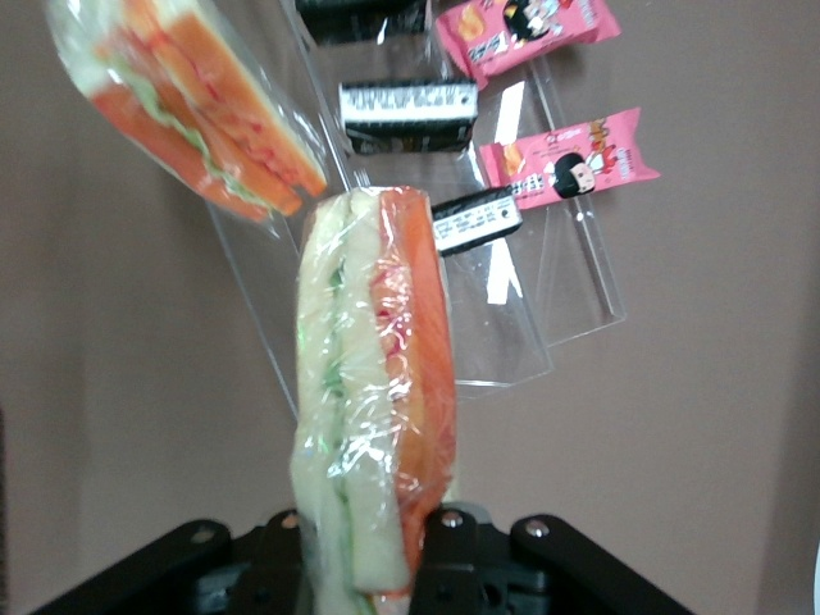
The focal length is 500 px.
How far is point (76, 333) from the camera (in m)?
0.41
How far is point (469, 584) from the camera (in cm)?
8.0
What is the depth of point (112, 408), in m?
0.42
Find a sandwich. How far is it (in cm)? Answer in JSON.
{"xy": [376, 385], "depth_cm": 12.8}
